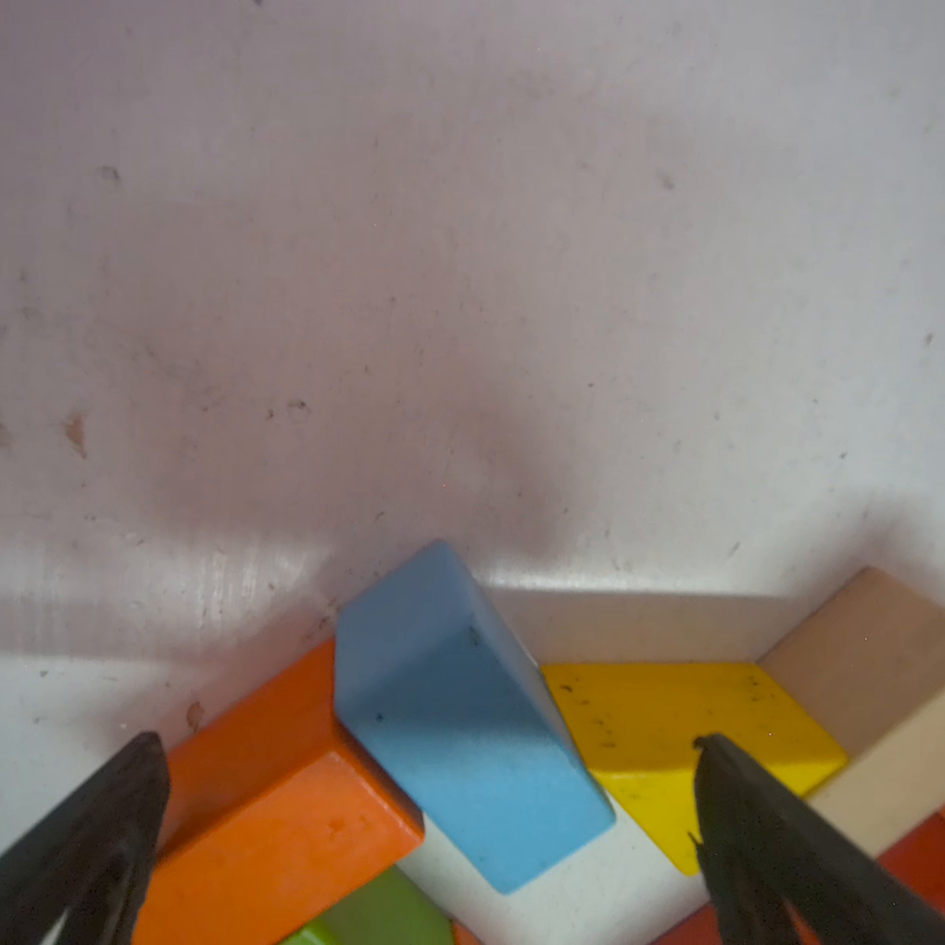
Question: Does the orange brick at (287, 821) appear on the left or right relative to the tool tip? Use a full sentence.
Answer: The lateral correction needed for the orange brick at (287, 821) is to the left.

